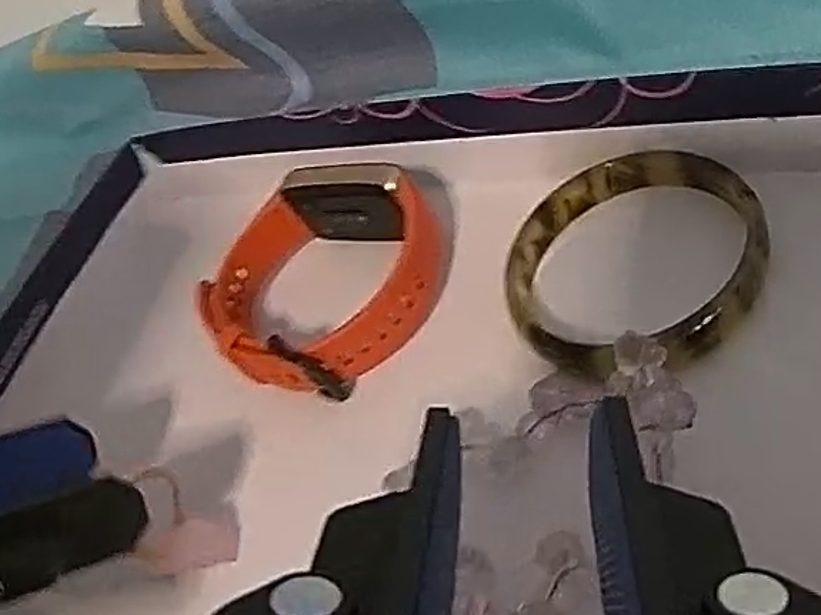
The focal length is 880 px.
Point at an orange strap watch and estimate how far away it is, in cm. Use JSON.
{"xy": [324, 200], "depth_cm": 24.0}
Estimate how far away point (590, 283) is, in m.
0.204
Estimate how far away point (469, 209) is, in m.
0.236
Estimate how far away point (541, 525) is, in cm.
16.6
